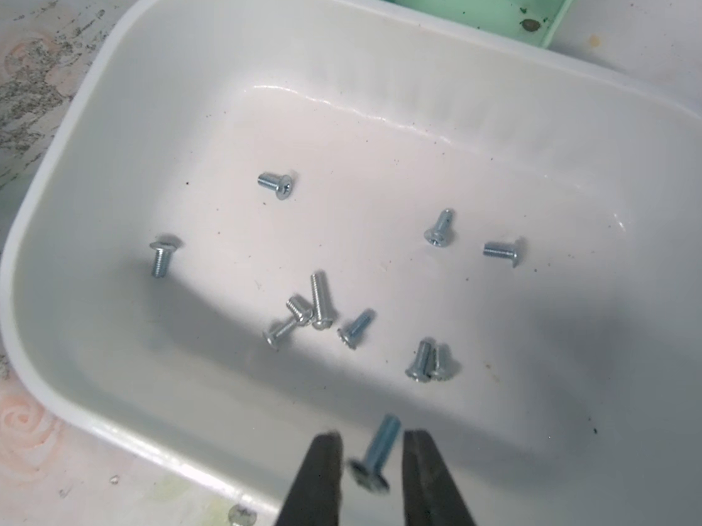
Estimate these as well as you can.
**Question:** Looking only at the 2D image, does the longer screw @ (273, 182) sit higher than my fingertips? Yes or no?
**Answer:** Yes.

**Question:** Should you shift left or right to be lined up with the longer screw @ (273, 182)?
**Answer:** Left.

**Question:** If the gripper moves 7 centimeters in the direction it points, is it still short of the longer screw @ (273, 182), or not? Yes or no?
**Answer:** Yes.

